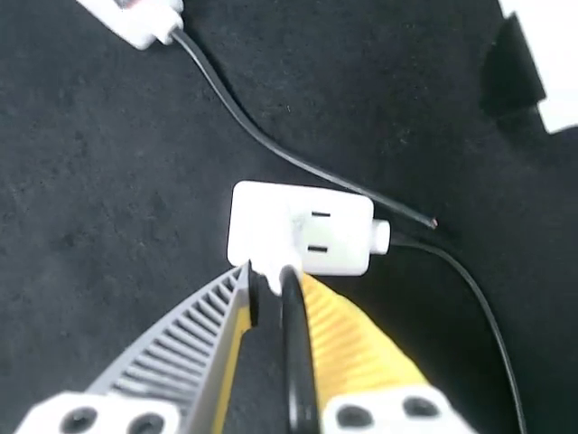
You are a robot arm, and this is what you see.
Let me know the depth of the spot at pixel 189,128. Roughly is fine.
Answer:
17 cm
Taking 40 cm as the threshold, is the spot at pixel 478,325 beyond it from the camera? Return a boolean.
Answer:
false
Give the 3D distance separating the spot at pixel 189,128 and the spot at pixel 330,247. Roughly is fine.
Answer:
8 cm
Find the real distance, not the image one, between the spot at pixel 478,325 and the spot at pixel 93,340. Roughly is fine.
Answer:
16 cm
the spot at pixel 330,247 further than 30 cm from cam
Return a boolean.
Answer:
false
